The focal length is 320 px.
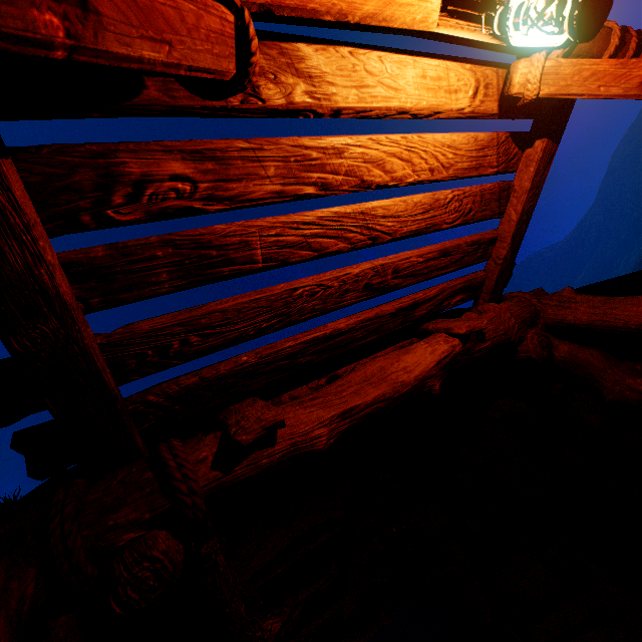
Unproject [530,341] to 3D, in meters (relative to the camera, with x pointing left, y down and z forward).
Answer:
(-2.17, 0.21, 3.33)

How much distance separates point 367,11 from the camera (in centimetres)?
129

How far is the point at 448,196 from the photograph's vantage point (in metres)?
2.58

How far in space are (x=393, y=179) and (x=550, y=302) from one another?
8.11ft

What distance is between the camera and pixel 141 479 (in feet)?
6.01

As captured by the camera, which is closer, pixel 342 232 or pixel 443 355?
pixel 342 232

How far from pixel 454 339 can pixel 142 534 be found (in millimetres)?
2681

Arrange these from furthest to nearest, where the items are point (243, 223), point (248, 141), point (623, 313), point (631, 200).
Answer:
1. point (631, 200)
2. point (623, 313)
3. point (243, 223)
4. point (248, 141)

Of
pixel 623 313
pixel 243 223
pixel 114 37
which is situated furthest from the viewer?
pixel 623 313

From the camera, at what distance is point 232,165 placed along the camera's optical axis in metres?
1.61

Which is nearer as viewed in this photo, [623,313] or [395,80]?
[395,80]

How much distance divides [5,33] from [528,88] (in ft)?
8.34

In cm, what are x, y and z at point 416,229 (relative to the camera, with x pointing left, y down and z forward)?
(-77, -73, 257)

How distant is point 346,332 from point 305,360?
16.4 inches

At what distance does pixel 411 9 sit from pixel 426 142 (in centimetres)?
90

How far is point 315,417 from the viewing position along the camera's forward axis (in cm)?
224

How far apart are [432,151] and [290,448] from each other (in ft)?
7.46

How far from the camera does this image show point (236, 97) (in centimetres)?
147

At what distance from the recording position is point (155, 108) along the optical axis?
1.35 metres

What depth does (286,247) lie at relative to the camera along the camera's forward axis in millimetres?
1993

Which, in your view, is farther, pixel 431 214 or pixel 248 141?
pixel 431 214

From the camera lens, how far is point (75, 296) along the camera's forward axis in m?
1.50

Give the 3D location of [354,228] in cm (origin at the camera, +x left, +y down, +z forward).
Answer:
(-23, -64, 221)
